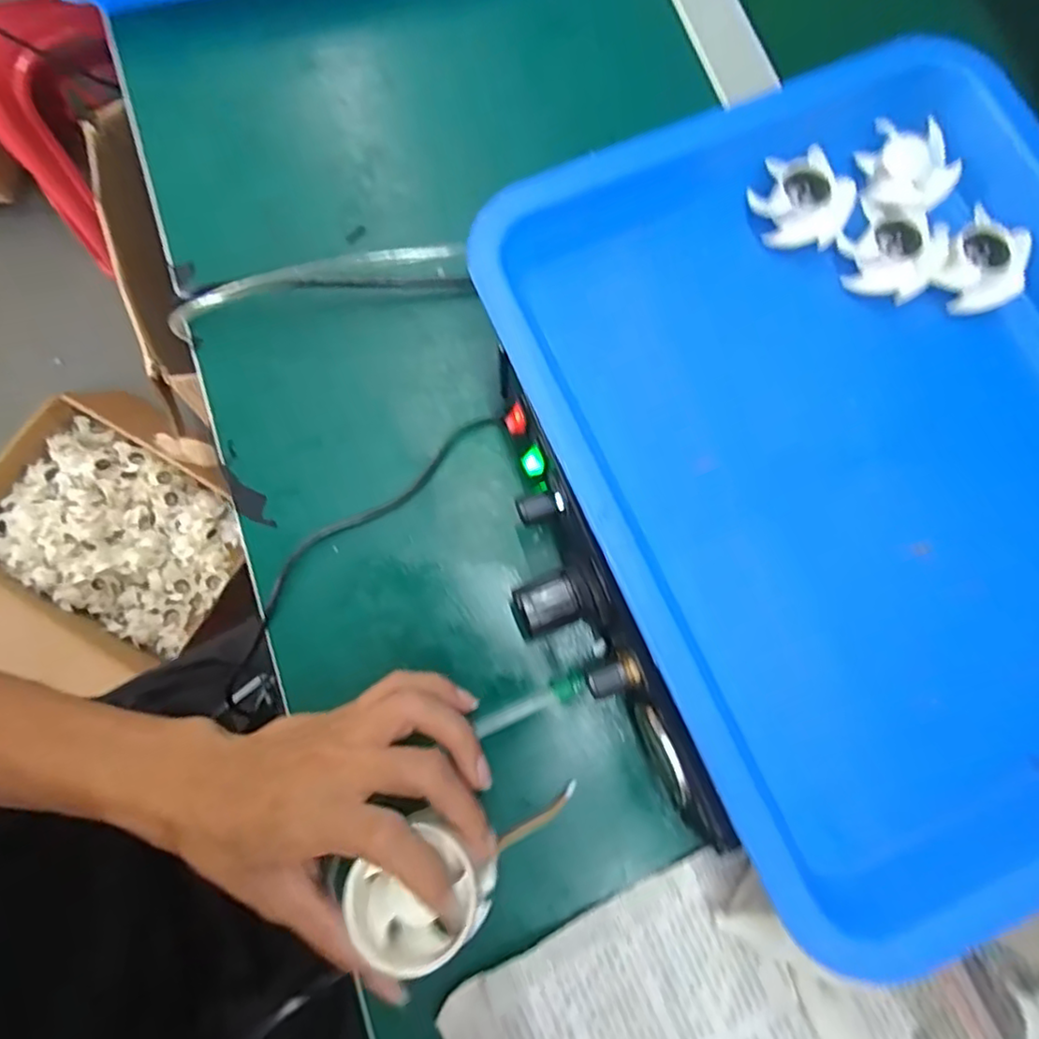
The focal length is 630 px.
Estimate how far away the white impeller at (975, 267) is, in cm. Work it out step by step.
Opposite edges: (1002, 224), (953, 315)
Actual size: about 4.7 cm
Size in the image = sqrt((1002 - 953)^2 + (315 - 224)^2) = 103 px
Distance = focal length * actual size / size in the image = 630 * 4.7 / 103 = 28.7 cm
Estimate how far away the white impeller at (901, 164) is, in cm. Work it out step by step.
Opposite edges: (855, 164), (962, 164)
Actual size: about 5.0 cm
Size in the image = 962 - 855 = 107 px
Distance = focal length * actual size / size in the image = 630 * 5.0 / 107 = 29.4 cm
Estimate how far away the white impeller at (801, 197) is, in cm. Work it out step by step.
Opposite edges: (746, 197), (857, 197)
Actual size: about 5.1 cm
Size in the image = 857 - 746 = 111 px
Distance = focal length * actual size / size in the image = 630 * 5.1 / 111 = 28.9 cm
